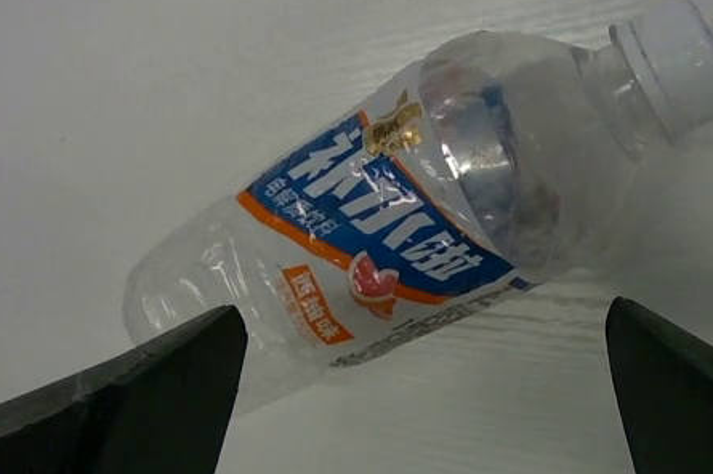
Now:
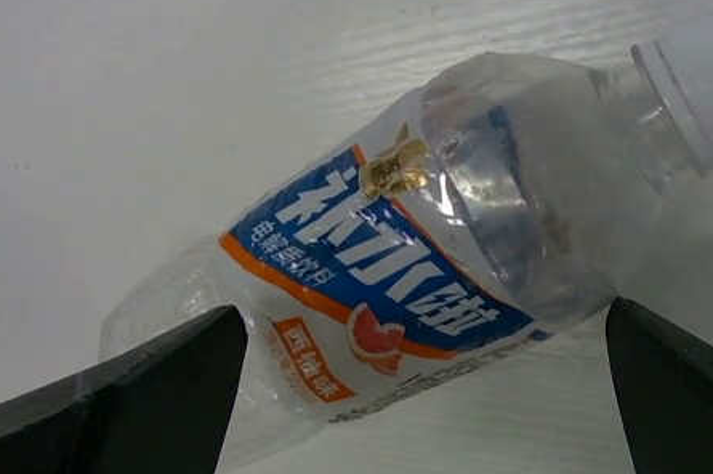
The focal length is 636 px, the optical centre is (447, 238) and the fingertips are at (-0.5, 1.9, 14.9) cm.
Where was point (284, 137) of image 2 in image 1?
[300, 111]
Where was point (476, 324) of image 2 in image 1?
[462, 269]
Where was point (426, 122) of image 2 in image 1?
[424, 88]
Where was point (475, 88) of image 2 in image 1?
[467, 60]
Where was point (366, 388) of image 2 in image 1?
[363, 331]
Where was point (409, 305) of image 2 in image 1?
[403, 252]
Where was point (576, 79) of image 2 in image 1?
[559, 54]
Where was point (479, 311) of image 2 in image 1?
[465, 257]
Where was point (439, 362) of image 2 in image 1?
[430, 307]
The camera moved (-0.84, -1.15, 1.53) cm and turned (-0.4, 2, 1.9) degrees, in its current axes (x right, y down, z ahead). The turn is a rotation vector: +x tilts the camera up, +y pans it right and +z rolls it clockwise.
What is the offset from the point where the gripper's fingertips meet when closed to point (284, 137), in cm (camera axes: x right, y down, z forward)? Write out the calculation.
Match in image 1: (300, 111)
Lens distortion: small
With the camera's turn undone = (300, 111) rotated by (0.4, -2, -1.9) degrees = (272, 111)
Disparity in y = 111 - 137 = -26 px
Pixels from centre = 111 - 238 = -127 px
Depth = (focal length · move down - pixels from centre · move ahead) / disparity = (636 · (-1.15) - (-127) · 1.53) / (-26) = (-731.4 - (-194.31)) / (-26) = -537.09 / (-26) = 20.7 cm
Right of the camera = (x - centre x) · depth / focal length = (284 - 447) · 20.7 / 636 = -5.3 cm
Down from the camera = (y - centre y) · depth / focal length = (137 - 238) · 20.7 / 636 = -3.3 cm
Offset = (right, down, depth) - fingertips = (-5.3, -3.3, 20.7) - (-0.5, 1.9, 14.9) = (-4.8, -5.2, 5.8) cm
Between the fingers? no
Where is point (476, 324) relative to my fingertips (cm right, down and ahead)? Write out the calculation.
Match in image 1: (462, 269)
Lens distortion: small
With the camera's turn undone = (462, 269) rotated by (0.4, -2, -1.9) degrees = (441, 264)
Disparity in y = 264 - 324 = -60 px
Pixels from centre = 264 - 238 = 26 px
Depth = (focal length · move down - pixels from centre · move ahead) / disparity = (636 · (-1.15) - 26 · 1.53) / (-60) = (-731.4 - 39.78) / (-60) = -771.18 / (-60) = 12.9 cm
Right of the camera = (x - centre x) · depth / focal length = (476 - 447) · 12.9 / 636 = 0.6 cm
Down from the camera = (y - centre y) · depth / focal length = (324 - 238) · 12.9 / 636 = 1.7 cm
Offset = (right, down, depth) - fingertips = (0.6, 1.7, 12.9) - (-0.5, 1.9, 14.9) = (1.1, -0.2, -2.0) cm
Between the fingers? maybe
